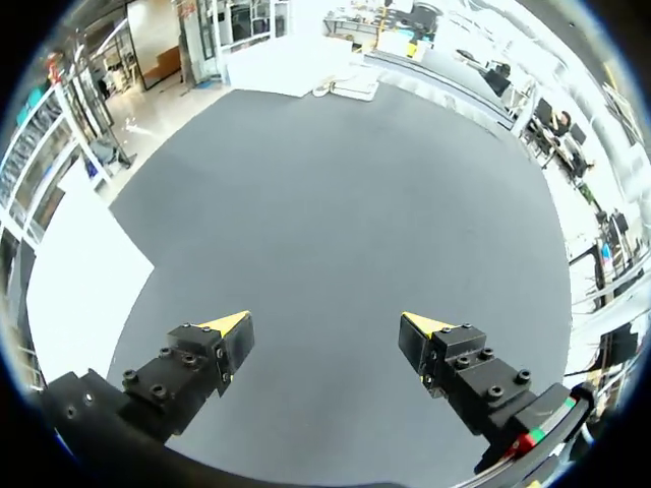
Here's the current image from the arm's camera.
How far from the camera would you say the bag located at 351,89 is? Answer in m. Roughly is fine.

0.61

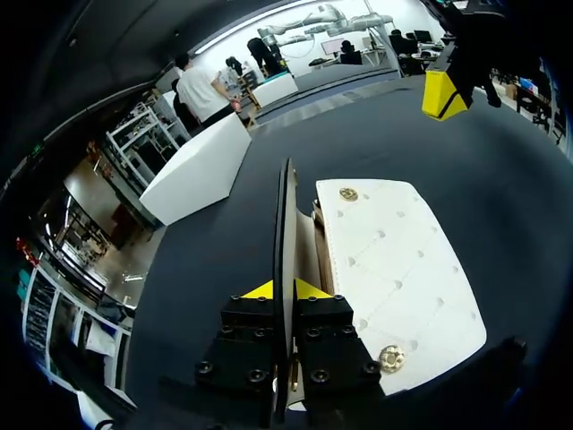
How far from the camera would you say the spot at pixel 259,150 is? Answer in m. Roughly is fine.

0.63

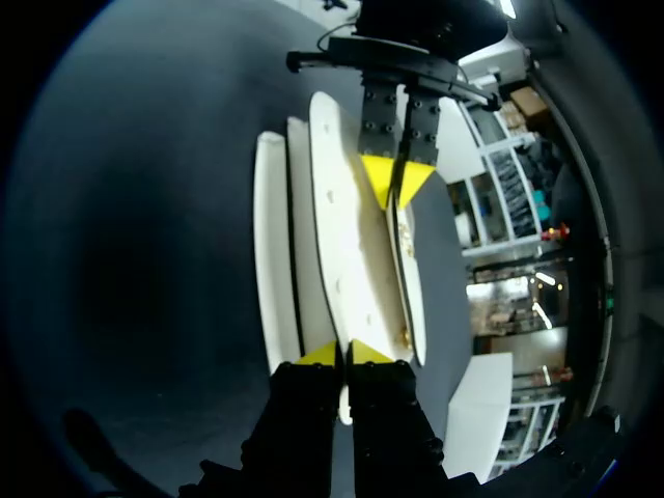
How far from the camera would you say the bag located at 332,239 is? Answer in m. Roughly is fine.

0.12

